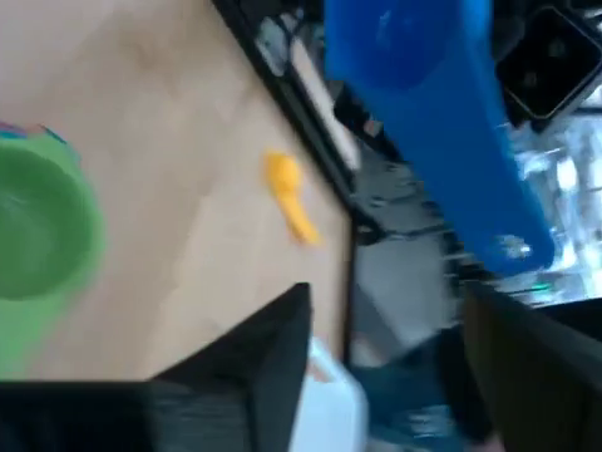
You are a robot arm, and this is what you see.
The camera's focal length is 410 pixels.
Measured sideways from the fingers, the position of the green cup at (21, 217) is 14 centimetres left.
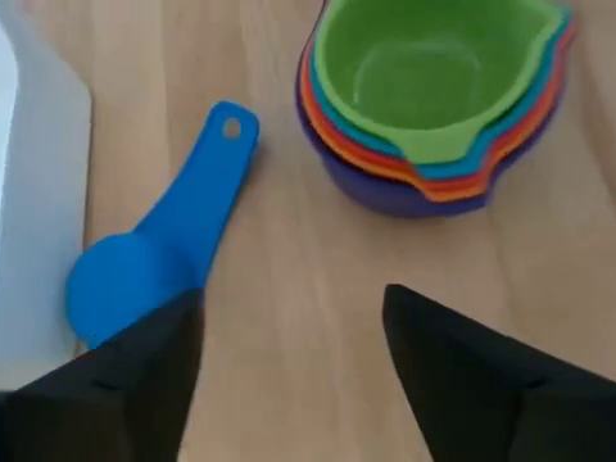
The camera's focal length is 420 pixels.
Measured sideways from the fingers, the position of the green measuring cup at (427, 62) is 5 centimetres right.
